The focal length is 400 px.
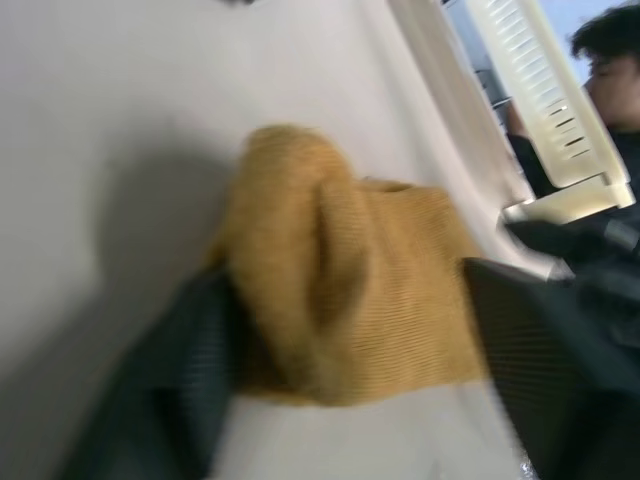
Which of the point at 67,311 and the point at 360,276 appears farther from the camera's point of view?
the point at 360,276

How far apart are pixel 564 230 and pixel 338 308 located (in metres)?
0.196

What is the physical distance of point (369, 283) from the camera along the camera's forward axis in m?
0.102

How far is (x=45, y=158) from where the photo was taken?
84 mm

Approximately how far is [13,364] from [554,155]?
15.46 inches

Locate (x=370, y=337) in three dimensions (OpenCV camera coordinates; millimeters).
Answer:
(13, 25, 104)

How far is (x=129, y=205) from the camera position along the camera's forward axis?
94 mm

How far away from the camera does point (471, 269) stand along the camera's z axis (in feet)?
0.318

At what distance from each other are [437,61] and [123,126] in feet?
1.349

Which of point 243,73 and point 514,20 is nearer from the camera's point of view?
point 243,73

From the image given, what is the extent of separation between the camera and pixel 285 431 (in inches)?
3.70

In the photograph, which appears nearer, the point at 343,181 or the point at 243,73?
the point at 343,181

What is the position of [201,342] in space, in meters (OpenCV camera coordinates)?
(-0.020, 0.017, 0.068)

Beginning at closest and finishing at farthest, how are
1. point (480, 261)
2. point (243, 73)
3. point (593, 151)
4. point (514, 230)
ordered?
point (480, 261), point (243, 73), point (514, 230), point (593, 151)

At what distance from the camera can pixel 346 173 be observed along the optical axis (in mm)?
103

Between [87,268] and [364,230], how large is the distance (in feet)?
0.209

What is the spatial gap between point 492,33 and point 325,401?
385 millimetres

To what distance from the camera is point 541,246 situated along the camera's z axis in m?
0.233

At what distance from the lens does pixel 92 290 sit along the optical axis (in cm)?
8.1

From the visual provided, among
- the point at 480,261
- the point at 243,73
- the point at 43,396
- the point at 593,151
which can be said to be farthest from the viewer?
the point at 593,151

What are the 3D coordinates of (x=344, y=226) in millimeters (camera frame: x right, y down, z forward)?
(6, -4, 98)

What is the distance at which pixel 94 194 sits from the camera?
8.9 cm

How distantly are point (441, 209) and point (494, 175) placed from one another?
261 mm
